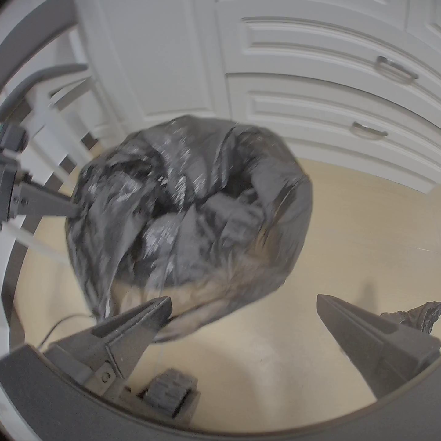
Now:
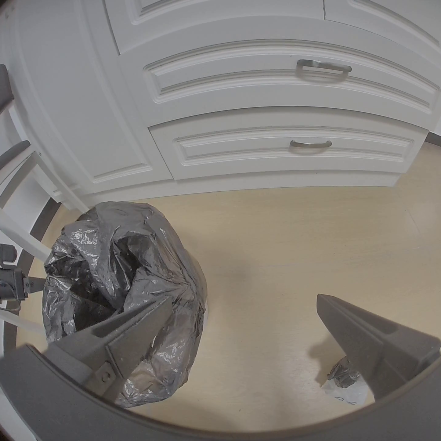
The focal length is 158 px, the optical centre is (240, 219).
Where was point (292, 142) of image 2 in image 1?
[355, 123]
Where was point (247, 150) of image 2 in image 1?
[313, 120]
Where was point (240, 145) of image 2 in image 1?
[308, 113]
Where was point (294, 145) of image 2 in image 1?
[356, 126]
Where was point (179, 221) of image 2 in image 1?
hidden
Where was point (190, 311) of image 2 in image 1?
[306, 209]
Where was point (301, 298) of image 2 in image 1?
[336, 263]
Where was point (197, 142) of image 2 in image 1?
[270, 99]
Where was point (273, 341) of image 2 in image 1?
[307, 296]
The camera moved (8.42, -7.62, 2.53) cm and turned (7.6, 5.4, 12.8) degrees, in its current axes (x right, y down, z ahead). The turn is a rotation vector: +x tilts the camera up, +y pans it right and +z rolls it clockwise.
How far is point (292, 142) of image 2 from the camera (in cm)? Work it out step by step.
Same point in image 1: (355, 123)
Lens distortion: too large to triangulate
Depth ≈ 35.4 cm
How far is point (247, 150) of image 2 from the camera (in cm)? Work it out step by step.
Same point in image 1: (313, 120)
Lens distortion: too large to triangulate
Depth ≈ 38.9 cm
